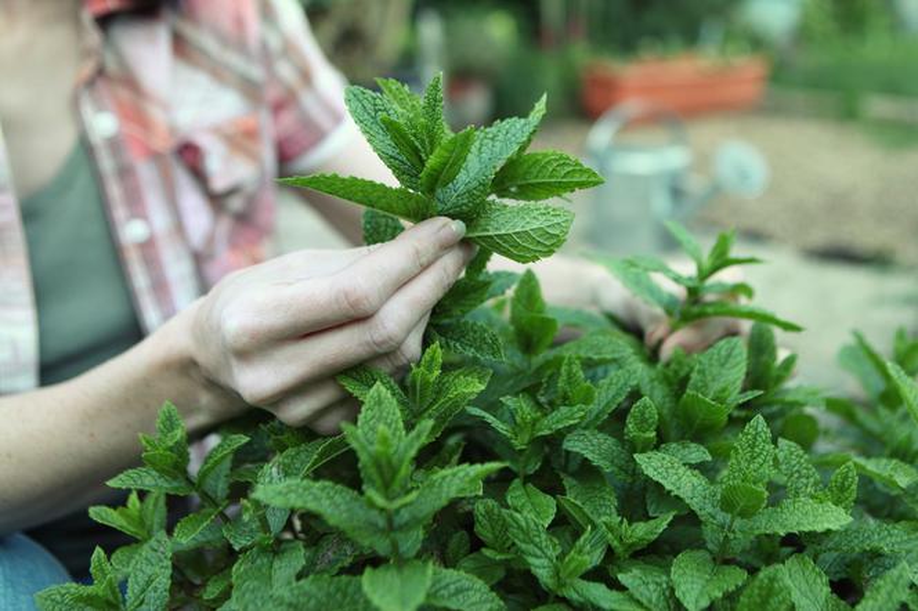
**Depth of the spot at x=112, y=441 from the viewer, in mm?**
About 875mm.

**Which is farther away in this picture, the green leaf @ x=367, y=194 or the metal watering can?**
The metal watering can, I'd say.

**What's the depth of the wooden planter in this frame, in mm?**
Around 4585mm.

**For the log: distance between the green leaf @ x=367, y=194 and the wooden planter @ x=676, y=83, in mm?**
Somewhere around 3976mm.

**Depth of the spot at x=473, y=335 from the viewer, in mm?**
I'd estimate 755mm.

